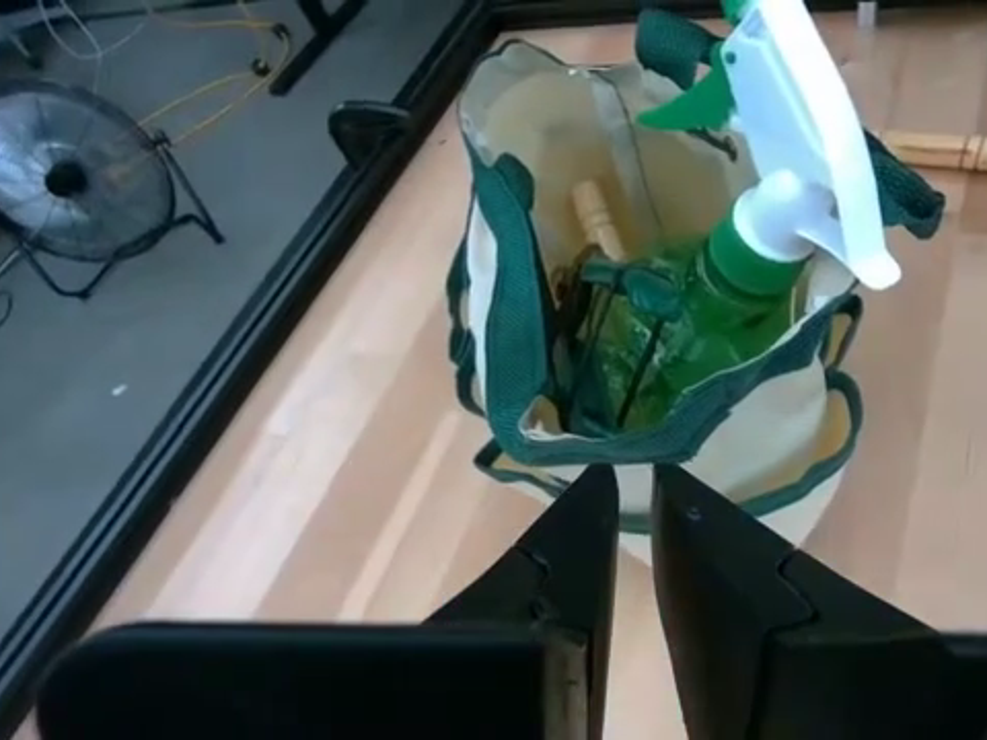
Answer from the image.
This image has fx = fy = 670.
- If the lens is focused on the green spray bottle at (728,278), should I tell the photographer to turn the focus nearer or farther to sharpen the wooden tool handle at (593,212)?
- farther
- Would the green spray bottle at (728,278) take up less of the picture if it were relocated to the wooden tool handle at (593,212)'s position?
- yes
